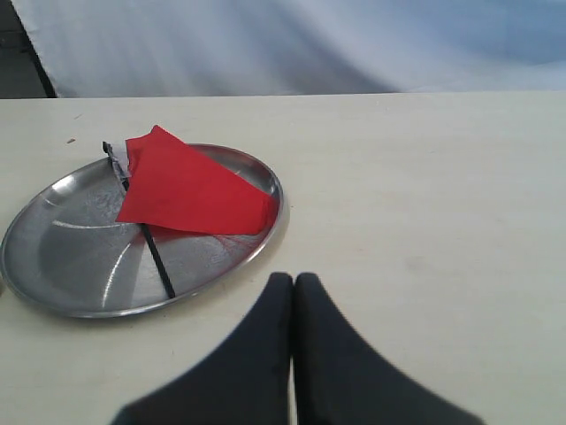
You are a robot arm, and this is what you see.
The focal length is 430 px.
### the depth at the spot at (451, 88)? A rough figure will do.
Around 80 centimeters.

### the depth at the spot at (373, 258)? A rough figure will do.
Around 36 centimeters.

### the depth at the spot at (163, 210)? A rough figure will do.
Around 39 centimeters.

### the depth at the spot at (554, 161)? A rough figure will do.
Around 46 centimeters.

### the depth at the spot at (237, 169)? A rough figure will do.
Around 47 centimeters.

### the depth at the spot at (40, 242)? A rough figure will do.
Around 40 centimeters.

